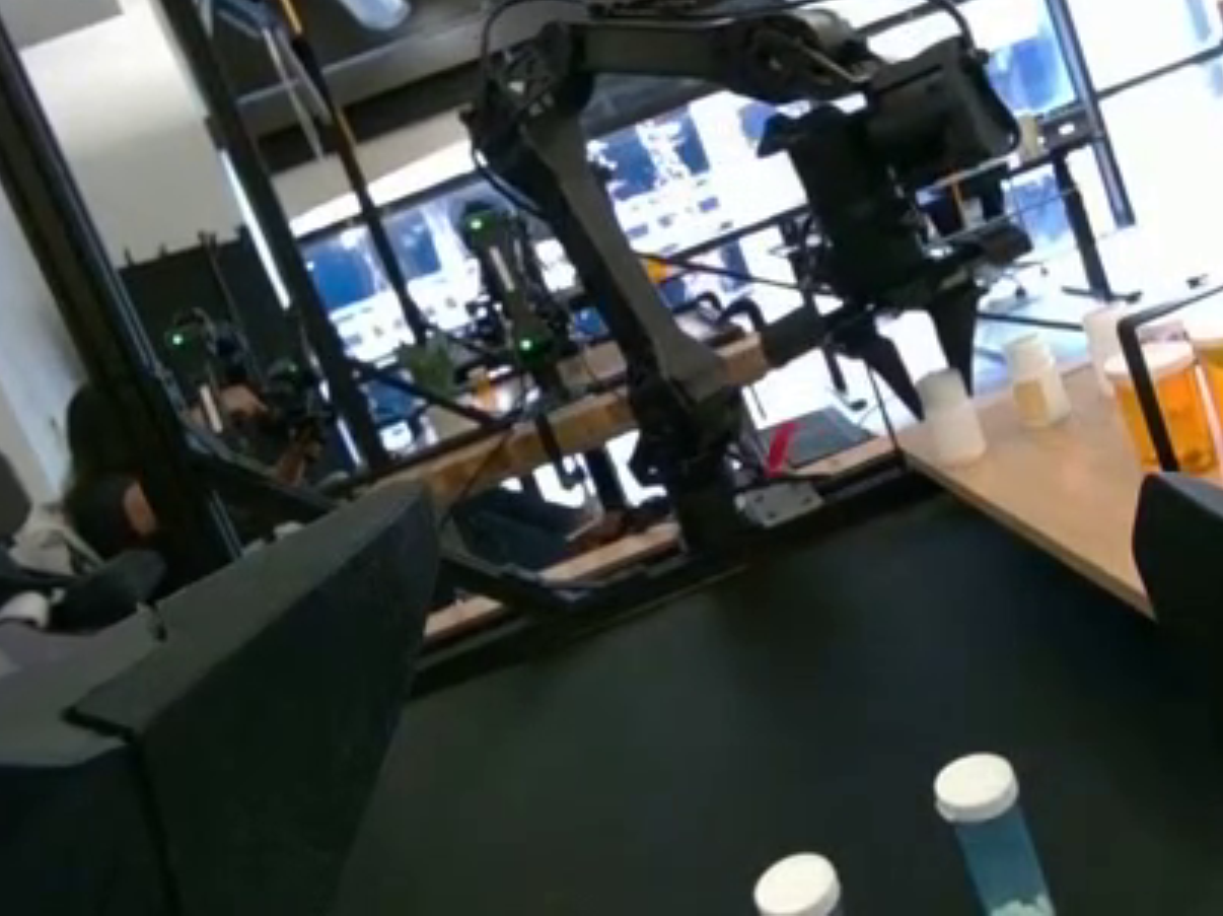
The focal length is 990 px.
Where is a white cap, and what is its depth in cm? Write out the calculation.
Position in the image: (981, 780)
Edges: (935, 789), (1017, 789)
Size in the image = 1017 - 935 = 82 px
Actual size ≈ 2.7 cm
Distance = focal length * actual size / size in the image = 990 * 2.7 / 82 = 32.6 cm
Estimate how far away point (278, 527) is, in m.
0.764
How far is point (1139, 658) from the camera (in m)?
0.479
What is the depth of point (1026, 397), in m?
0.689
